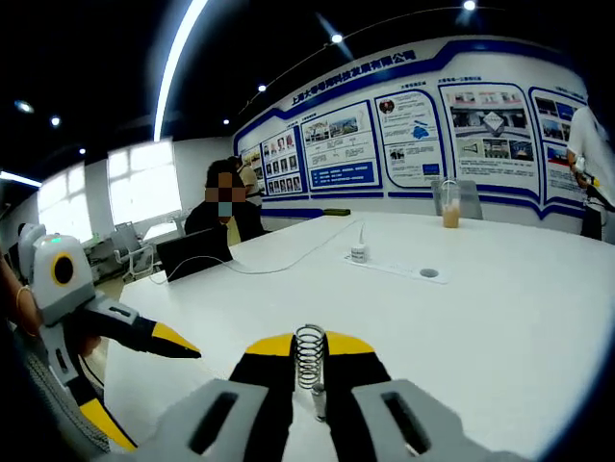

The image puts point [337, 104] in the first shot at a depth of 223 cm.
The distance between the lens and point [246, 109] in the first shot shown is 369 cm.
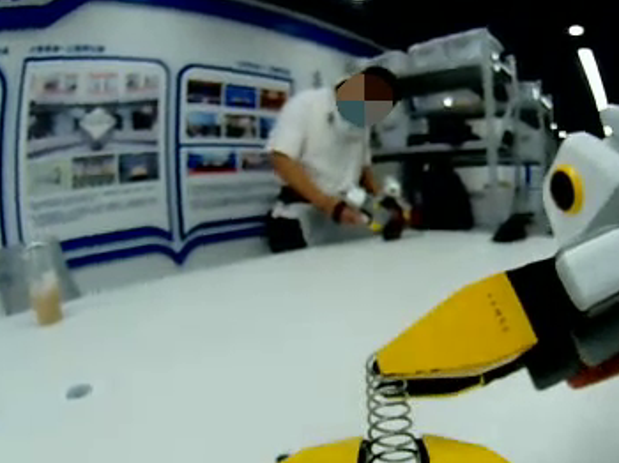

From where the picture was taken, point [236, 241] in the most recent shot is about 259 cm away.
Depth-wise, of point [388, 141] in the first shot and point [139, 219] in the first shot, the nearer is point [388, 141] in the first shot.
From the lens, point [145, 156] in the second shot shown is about 209 cm away.
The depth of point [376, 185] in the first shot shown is 224 cm.
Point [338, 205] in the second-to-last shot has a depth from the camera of 277 cm.
